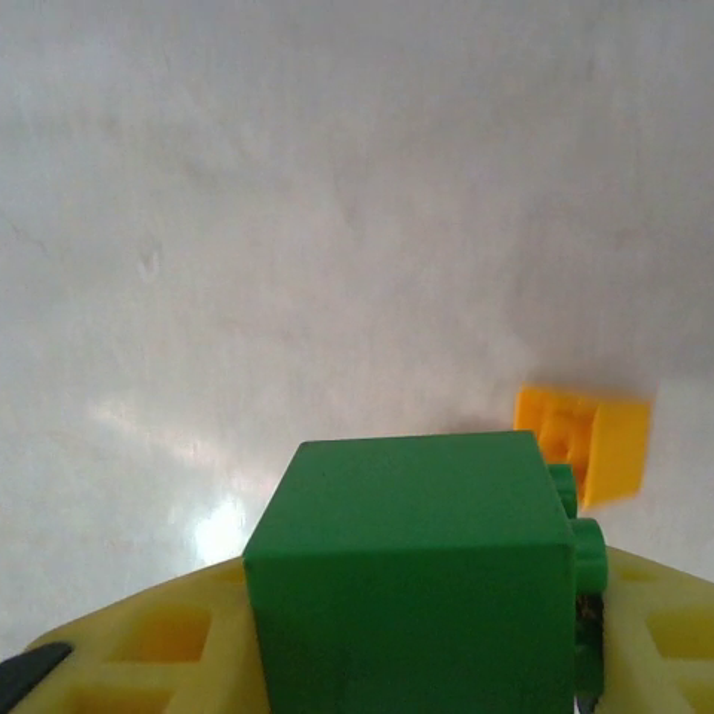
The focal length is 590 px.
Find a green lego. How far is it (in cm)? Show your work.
Location: (418, 565)
Edge pixels: (246, 572), (606, 572)
Apparent size = 606 - 246 = 360 px
True size: about 4.4 cm
Depth = focal length * true size / apparent size = 590 * 4.4 / 360 = 7.2 cm
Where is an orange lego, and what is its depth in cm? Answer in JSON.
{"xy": [597, 435], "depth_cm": 16.8}
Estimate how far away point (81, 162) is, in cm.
19.9
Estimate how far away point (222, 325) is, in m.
0.20
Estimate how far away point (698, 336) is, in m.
0.19
